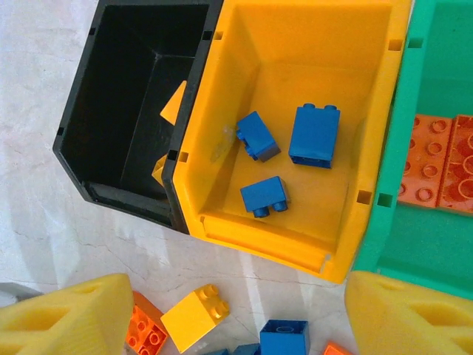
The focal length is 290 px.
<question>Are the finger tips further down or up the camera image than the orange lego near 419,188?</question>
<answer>Down.</answer>
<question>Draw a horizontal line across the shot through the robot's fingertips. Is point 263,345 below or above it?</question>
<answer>Below.</answer>
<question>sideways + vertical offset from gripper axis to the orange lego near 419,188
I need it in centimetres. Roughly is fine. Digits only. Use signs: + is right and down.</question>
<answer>(12, 2)</answer>
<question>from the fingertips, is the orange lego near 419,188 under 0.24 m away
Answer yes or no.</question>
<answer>Yes.</answer>
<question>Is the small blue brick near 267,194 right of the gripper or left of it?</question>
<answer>right</answer>
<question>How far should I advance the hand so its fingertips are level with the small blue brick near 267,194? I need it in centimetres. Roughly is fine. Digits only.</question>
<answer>12</answer>
